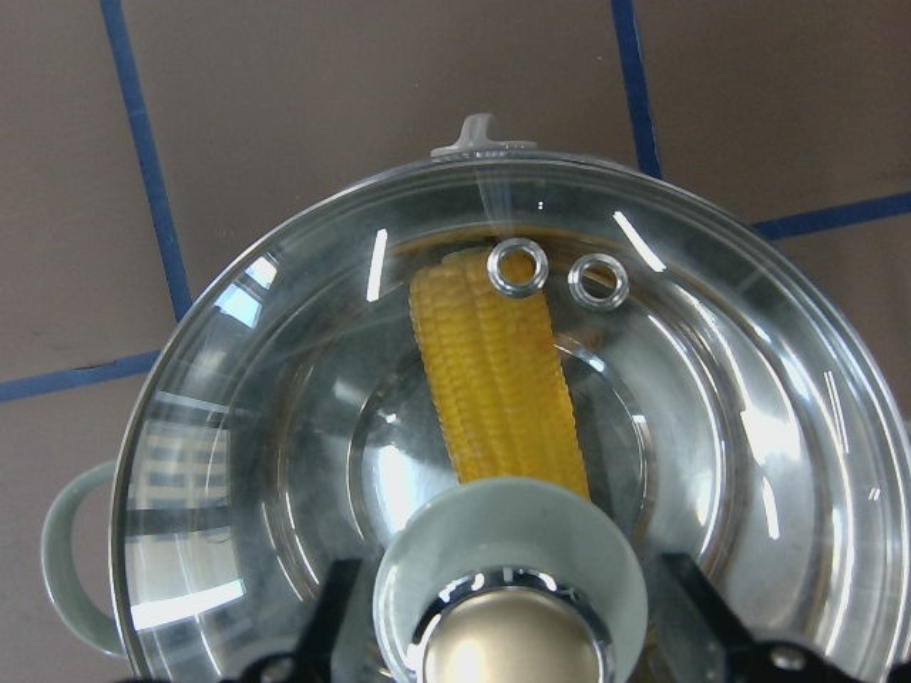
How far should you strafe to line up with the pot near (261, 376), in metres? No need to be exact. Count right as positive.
-0.08
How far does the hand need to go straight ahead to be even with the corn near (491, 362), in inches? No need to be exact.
3
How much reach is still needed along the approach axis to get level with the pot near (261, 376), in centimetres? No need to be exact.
7
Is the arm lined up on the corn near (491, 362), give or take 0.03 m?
no
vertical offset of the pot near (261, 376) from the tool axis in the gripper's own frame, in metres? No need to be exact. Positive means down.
-0.04
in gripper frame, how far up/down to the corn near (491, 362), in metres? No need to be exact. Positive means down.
-0.04
